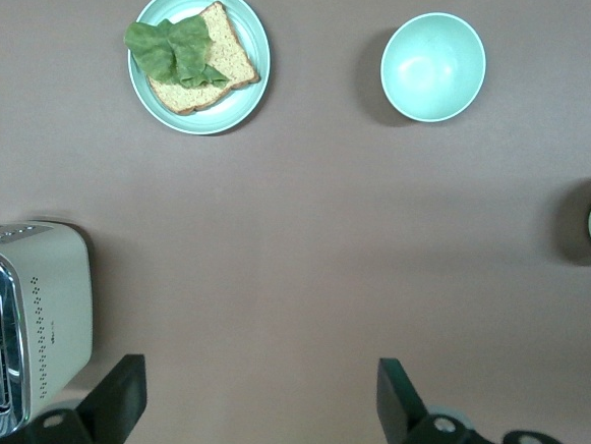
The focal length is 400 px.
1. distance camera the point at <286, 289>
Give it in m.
0.626 meters
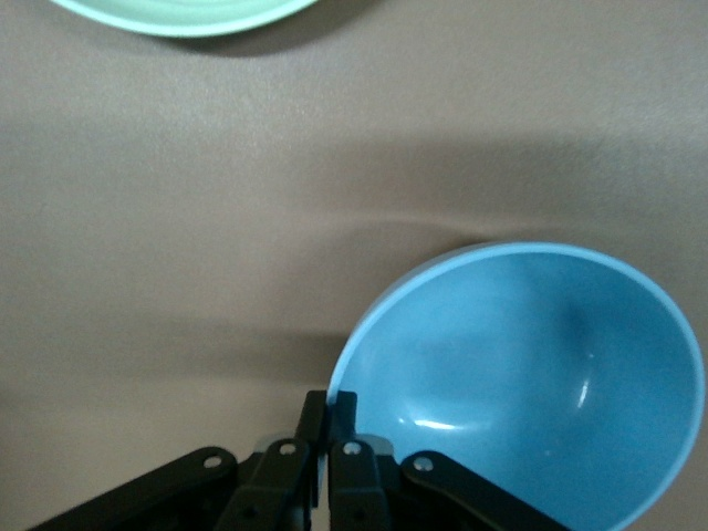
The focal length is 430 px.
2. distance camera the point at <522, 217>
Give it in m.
0.185 meters
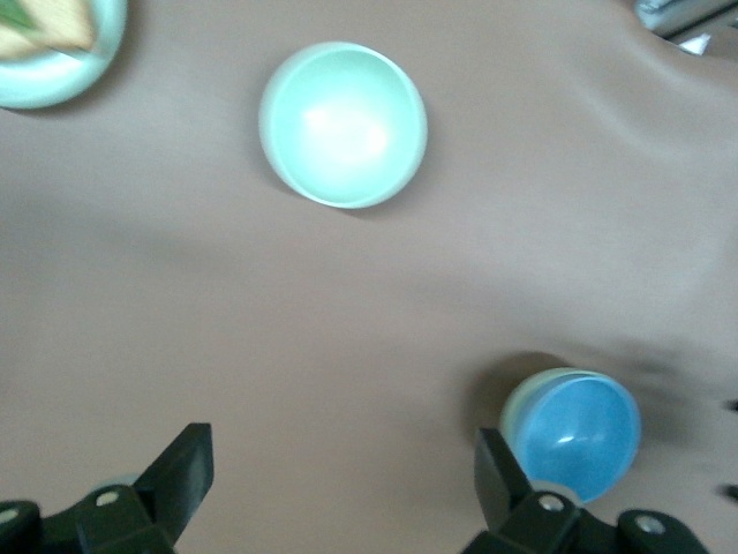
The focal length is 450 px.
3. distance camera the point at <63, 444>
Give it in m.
0.461 meters
